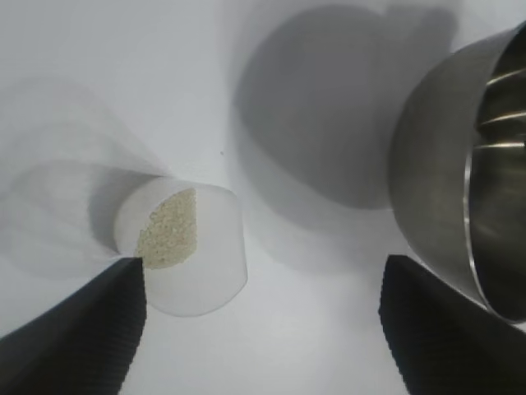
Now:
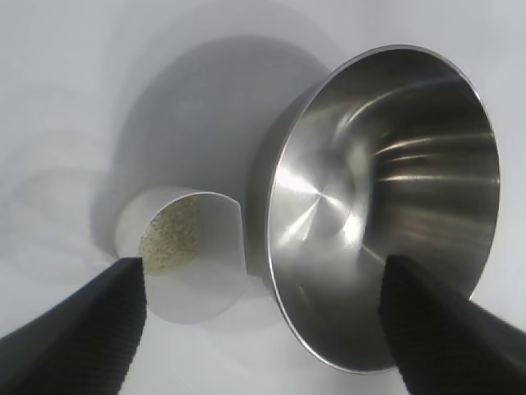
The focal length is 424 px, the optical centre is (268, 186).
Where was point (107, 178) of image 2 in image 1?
[106, 171]
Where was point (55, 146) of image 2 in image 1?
[53, 138]
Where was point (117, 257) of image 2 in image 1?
[116, 252]
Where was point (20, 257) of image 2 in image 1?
[18, 251]
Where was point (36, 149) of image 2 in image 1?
[34, 141]
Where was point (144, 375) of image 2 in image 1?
[144, 368]
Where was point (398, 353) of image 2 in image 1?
on the gripper
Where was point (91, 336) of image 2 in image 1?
on the gripper
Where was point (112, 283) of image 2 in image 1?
on the gripper
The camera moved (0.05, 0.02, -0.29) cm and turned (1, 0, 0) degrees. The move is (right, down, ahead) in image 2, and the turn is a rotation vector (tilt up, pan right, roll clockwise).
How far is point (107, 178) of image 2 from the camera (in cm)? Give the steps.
Match in image 1: (106, 171)
Lens distortion: small
With the camera's turn undone = (106, 171) rotated by (-1, 0, 0) degrees = (106, 178)
Parallax in x = 106 − 107 = -1 px, too small to triangulate
Depth ≈ 28.0 cm
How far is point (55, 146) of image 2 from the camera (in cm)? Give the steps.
Match in image 1: (53, 138)
Lens distortion: small
With the camera's turn undone = (53, 138) rotated by (-1, 0, 0) degrees = (53, 145)
Parallax in x = 53 − 55 = -2 px, too small to triangulate
Depth ≈ 26.2 cm
